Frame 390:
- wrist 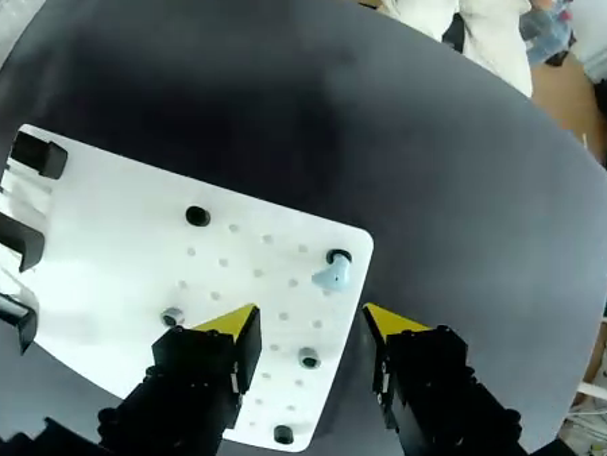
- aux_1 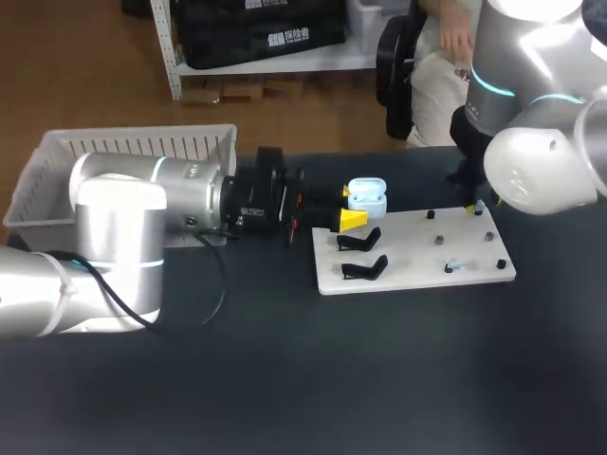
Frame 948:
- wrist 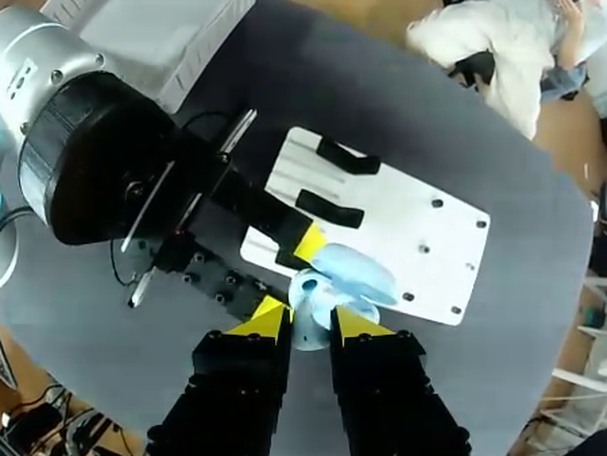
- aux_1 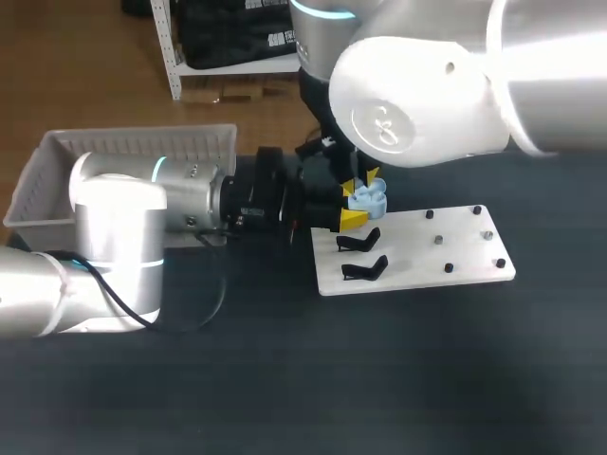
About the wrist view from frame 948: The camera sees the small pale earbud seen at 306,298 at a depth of 12.6 cm.
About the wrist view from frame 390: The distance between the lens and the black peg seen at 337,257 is 15.4 cm.
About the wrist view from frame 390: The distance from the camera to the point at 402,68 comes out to 18.2 cm.
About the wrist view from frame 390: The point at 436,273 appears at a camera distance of 17.5 cm.
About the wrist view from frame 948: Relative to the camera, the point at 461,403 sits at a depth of 33.8 cm.
